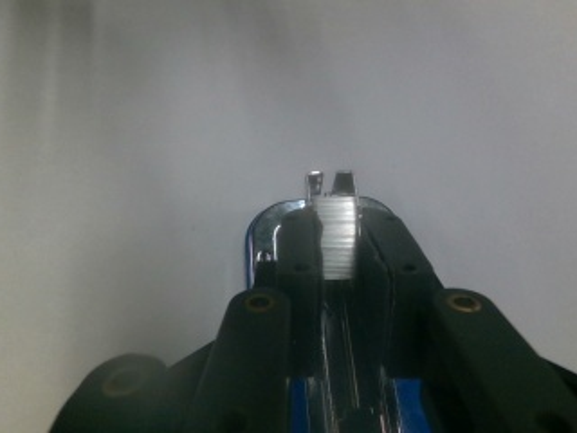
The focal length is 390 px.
Q1. How do the surface at <325, 410> and the chrome channel at <262, 237> compare, which is closer to the camera?
Options: the surface at <325, 410> | the chrome channel at <262, 237>
A1. the surface at <325, 410>

Q2. How far does the camera sit from the surface at <448, 29>?
Options: 200 mm | 119 mm | 71 mm | 42 mm
A2. 200 mm

Q3. Which one is farther, camera-wise: the surface at <532, 121> or the surface at <457, 291>?
Options: the surface at <532, 121> | the surface at <457, 291>
A3. the surface at <532, 121>

Q4. What's the distance to the surface at <119, 74> from the camera position?
Options: 188 mm | 39 mm | 410 mm | 86 mm
A4. 188 mm

Q5. how much behind the surface at <348, 338> is the surface at <47, 352>
Options: 122 mm | 27 mm | 44 mm | 73 mm
A5. 44 mm

